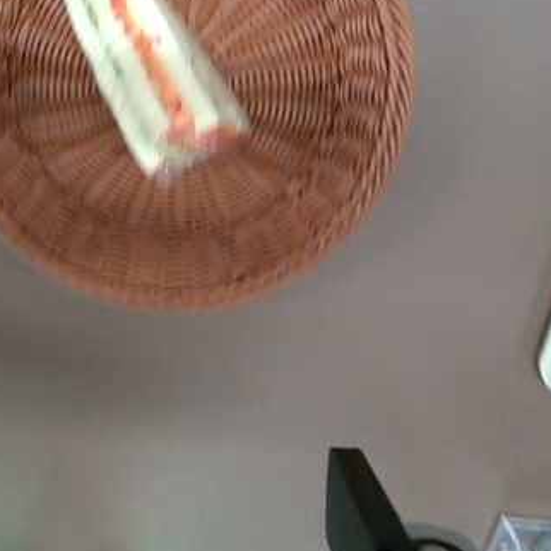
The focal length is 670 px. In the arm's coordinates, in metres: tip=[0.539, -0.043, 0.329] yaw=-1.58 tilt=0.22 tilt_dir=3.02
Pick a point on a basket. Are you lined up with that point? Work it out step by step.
Basket: pixel (293, 81)
Going straight down, the gripper lands at: (177, 140)
Error right in the picture ≈ 0.078 m
Error up in the picture ≈ 0.044 m
Picture right, in the arm's axes = (cos(yaw), sin(yaw)) = (cos(-1.58), sin(-1.58)) = (-0.009, -1.000)
Picture up, in the arm's axes = (-sin(yaw), cos(yaw)) = (1.000, -0.009)
Move = error right × picture right + error up × picture up = 0.078 × (-0.009, -1.000) + 0.044 × (1.000, -0.009) = (0.043, -0.078) m
Target = tip + move = (0.539, -0.043) + (0.043, -0.078) = (0.582, -0.121) m
Length of the move = √(0.043² + (-0.078)²) = 0.089 m
Lined up (within 0.02 m)? 0.089 ≥ 0.02, so no
